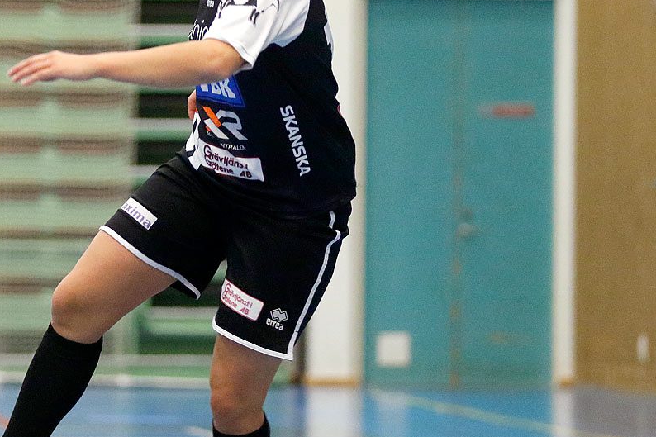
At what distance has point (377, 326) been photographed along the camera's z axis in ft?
82.2

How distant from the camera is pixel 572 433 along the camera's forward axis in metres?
16.5

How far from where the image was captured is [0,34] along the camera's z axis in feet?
80.6

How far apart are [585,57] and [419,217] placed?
1.93 metres

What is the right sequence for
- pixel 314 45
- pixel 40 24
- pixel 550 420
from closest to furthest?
pixel 314 45 < pixel 550 420 < pixel 40 24

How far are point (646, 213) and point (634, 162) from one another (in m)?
0.57

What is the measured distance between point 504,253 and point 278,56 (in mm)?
18415

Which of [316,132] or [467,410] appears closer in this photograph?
[316,132]

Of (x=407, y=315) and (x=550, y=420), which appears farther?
(x=407, y=315)

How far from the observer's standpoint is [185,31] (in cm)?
2427

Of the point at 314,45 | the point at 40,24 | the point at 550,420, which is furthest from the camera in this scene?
the point at 40,24

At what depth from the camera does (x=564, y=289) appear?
2535 cm

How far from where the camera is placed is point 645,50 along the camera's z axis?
22665mm

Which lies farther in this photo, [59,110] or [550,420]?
[59,110]

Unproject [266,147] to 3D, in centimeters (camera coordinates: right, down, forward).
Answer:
(-15, -17, 706)

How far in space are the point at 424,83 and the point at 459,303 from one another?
6.15ft

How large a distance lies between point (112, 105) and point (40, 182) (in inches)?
34.4

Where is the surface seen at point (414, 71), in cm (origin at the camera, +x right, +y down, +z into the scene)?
(73, -124, 2512)

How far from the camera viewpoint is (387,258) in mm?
25074

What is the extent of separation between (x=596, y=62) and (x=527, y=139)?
1204mm

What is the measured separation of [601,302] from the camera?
2425 centimetres

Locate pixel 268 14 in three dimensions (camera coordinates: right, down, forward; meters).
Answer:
(-0.13, -0.45, 6.60)

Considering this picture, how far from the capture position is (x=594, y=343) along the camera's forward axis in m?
24.6
